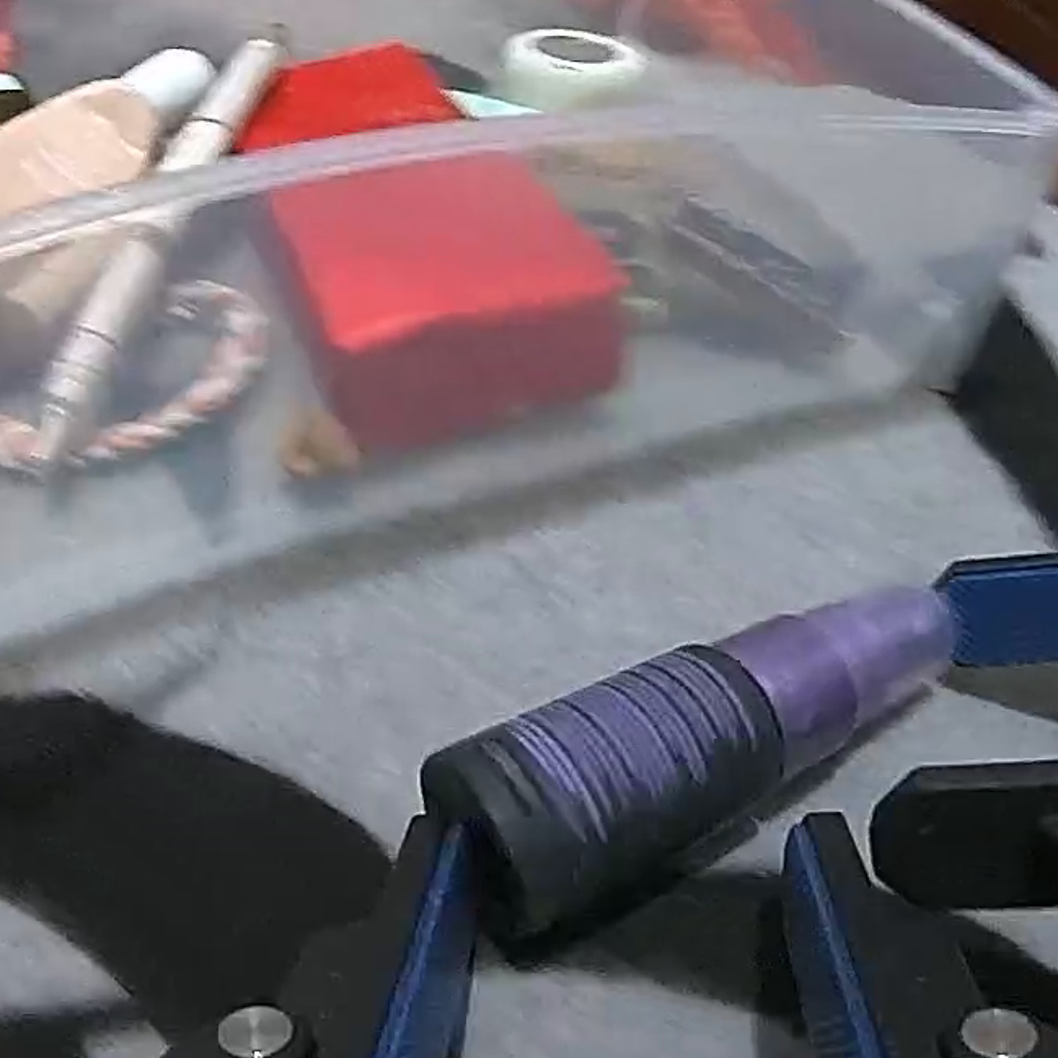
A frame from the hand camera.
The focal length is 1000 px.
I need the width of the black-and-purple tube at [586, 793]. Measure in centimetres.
around 2.5 centimetres
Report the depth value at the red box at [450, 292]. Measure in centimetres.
around 13.6 centimetres
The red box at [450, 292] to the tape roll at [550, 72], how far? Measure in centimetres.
around 14.5 centimetres
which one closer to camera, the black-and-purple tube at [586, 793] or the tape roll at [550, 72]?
the black-and-purple tube
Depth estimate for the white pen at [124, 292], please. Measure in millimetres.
around 105 millimetres
